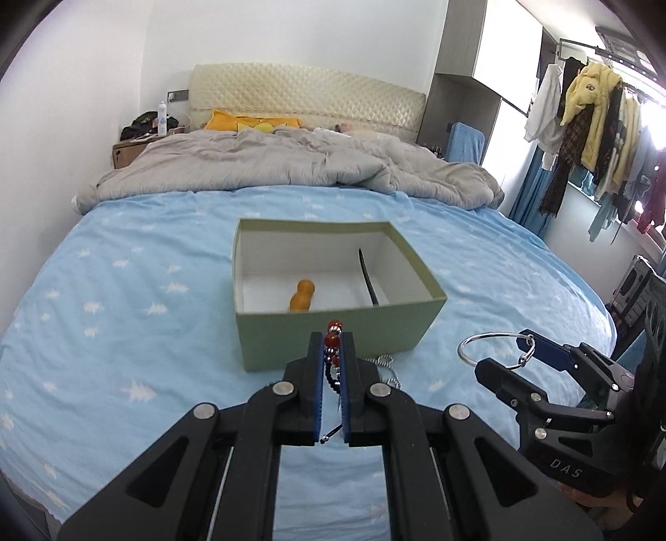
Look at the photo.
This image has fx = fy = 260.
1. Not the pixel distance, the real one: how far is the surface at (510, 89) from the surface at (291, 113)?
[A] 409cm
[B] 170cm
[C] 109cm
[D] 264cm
[B] 170cm
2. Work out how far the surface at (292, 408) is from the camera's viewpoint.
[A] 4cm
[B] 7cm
[B] 7cm
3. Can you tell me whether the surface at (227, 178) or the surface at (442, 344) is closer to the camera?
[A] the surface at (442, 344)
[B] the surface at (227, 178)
[A] the surface at (442, 344)
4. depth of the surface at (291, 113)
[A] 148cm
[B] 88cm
[A] 148cm
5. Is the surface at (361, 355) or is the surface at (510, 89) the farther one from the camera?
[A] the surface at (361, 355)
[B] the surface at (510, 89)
[B] the surface at (510, 89)
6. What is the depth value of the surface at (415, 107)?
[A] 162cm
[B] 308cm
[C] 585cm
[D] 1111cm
[A] 162cm
